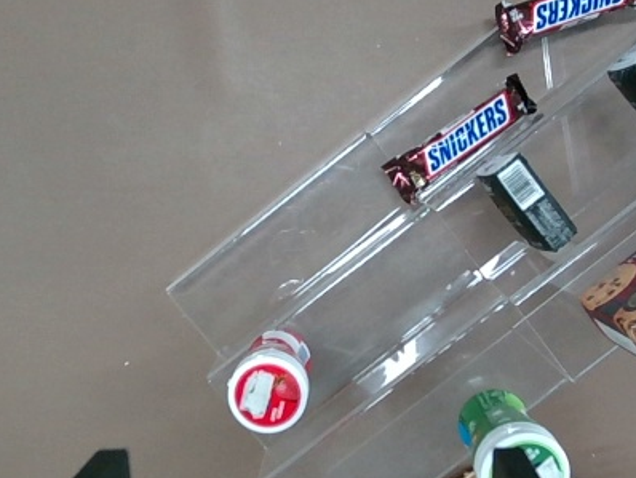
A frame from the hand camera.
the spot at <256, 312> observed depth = 59.7 cm
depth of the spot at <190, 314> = 60.2 cm
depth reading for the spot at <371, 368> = 59.3 cm
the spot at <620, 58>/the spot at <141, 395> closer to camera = The spot at <620, 58>
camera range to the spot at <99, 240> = 59.9 cm
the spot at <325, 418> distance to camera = 57.5 cm
